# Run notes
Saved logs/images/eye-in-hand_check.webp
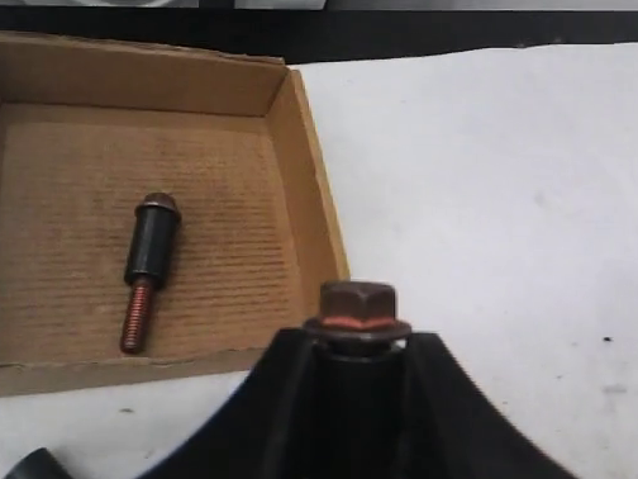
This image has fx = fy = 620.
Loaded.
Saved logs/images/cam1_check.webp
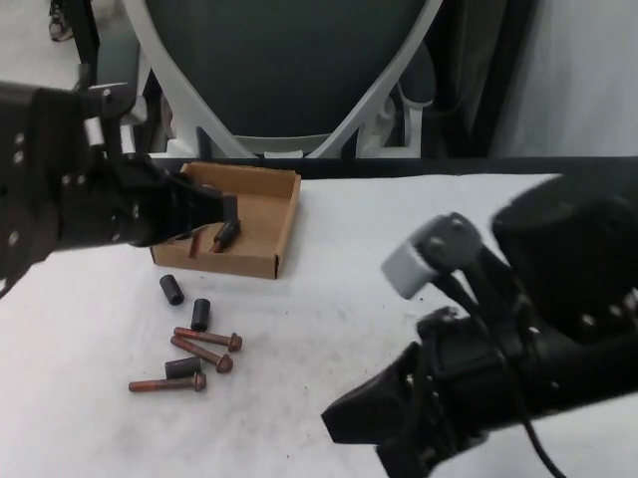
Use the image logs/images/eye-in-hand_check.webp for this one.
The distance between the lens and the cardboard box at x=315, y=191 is 30 centimeters.
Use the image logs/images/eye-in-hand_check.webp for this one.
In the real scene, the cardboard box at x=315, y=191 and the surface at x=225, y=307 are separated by 7 centimeters, point to point.
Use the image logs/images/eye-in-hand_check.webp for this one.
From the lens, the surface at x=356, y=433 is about 11 centimeters away.
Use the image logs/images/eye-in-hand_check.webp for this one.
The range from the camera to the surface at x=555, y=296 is 35 centimeters.
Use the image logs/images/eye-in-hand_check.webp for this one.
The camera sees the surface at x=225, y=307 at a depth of 29 centimeters.
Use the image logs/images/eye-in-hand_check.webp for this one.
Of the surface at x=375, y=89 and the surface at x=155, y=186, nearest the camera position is the surface at x=155, y=186.
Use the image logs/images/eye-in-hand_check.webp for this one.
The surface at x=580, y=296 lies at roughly 36 centimeters from the camera.
